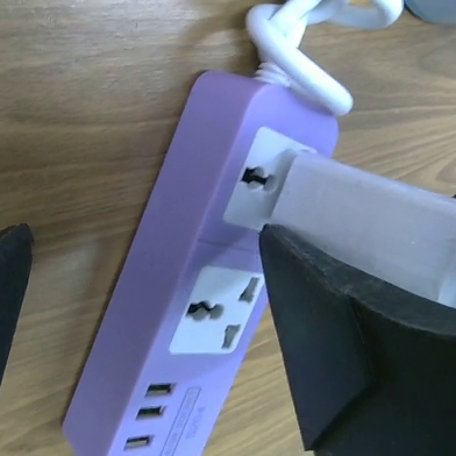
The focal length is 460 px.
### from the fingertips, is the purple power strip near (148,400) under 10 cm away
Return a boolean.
true

